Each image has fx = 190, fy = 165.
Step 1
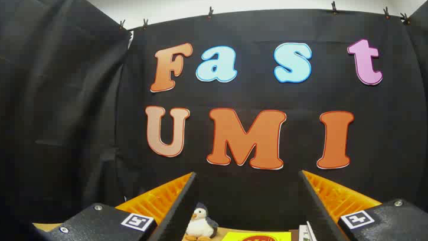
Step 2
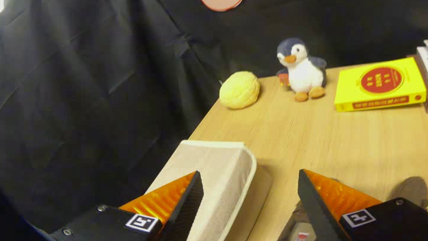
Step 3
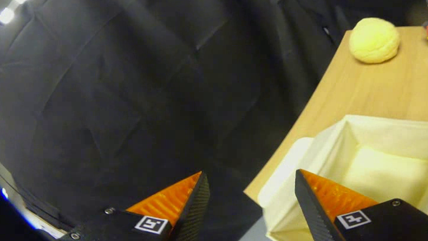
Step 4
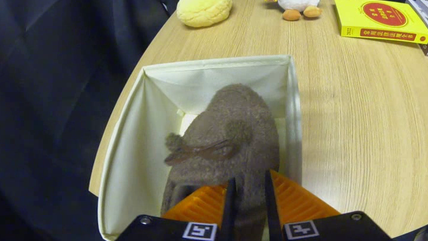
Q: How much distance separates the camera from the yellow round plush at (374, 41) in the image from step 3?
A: 35.1 centimetres.
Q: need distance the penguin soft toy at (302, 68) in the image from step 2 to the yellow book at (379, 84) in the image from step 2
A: 26.4 centimetres.
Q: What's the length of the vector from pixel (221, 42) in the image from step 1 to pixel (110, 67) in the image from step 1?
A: 80.8 centimetres.
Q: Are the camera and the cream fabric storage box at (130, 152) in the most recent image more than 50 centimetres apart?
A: Nope.
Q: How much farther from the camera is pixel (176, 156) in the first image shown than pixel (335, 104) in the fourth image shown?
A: 72.2 centimetres.
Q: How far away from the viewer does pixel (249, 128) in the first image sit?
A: 86.9 centimetres.
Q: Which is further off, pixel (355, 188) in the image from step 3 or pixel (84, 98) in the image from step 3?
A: Pixel (84, 98) in the image from step 3.
